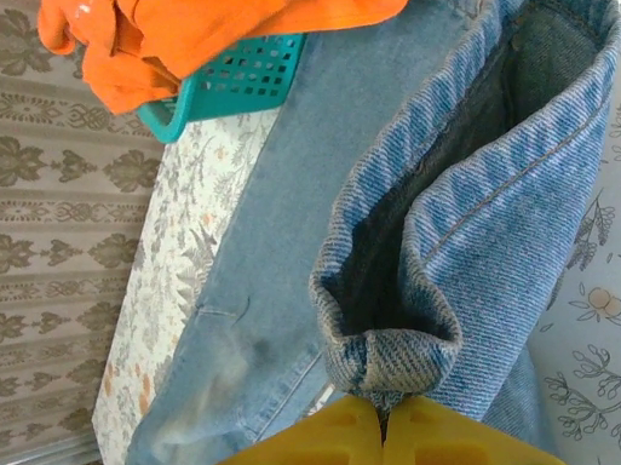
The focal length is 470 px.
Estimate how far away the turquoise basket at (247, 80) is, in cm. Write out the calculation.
Physical size ≈ 13.5 cm
Edge pixels: (138, 114), (297, 60)
Apparent size = √((297 − 138)² + (114 − 60)²) = 168 px
Distance from the camera = focal length × physical size / apparent size = 470 × 13.5 / 168 = 37.8 cm
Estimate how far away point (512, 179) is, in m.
0.114
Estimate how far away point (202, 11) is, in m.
0.277
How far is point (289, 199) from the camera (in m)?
0.420
